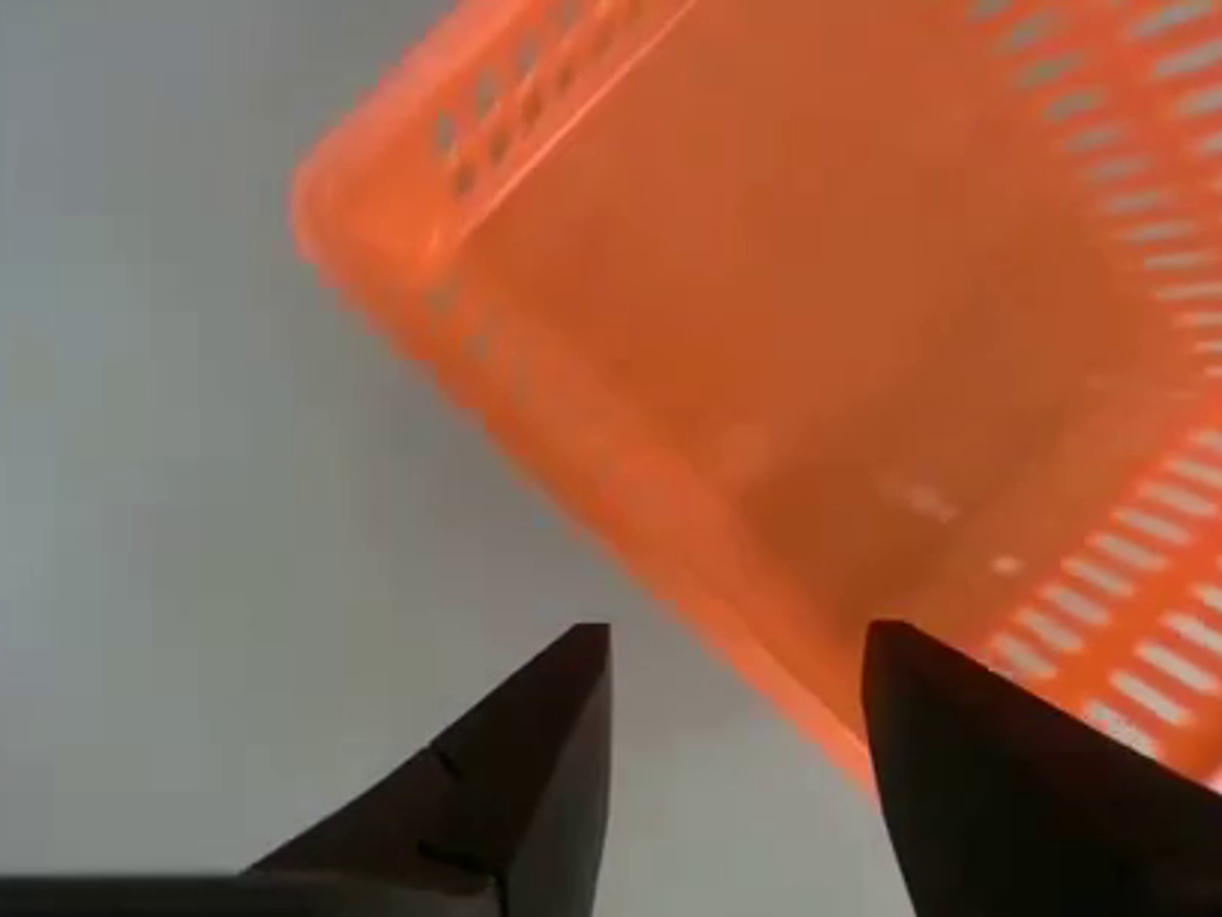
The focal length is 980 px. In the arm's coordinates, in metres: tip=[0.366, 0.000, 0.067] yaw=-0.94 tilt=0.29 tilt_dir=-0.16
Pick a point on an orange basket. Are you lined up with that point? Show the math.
Orange basket: at (947, 292)
Where the gripper would land: (644, 545)
Offset right in the image ≈ 0.058 m
Offset up in the image ≈ 0.048 m
Image right, in the arm's axes = (cos(yaw), sin(yaw)) = (cos(-0.94), sin(-0.94)) = (0.590, -0.808)
Image up, in the arm's axes = (-sin(yaw), cos(yaw)) = (0.808, 0.590)
Move = offset right × image right + offset up × image up = 0.058 × (0.590, -0.808) + 0.048 × (0.808, 0.590) = (0.073, -0.019) m
Goal = tip + move = (0.366, 0.000) + (0.073, -0.019) = (0.439, -0.019) m
Length of the move = √(0.073² + (-0.019)²) = 0.075 m
Lined up (within 0.02 m)? 0.075 ≥ 0.02, so no
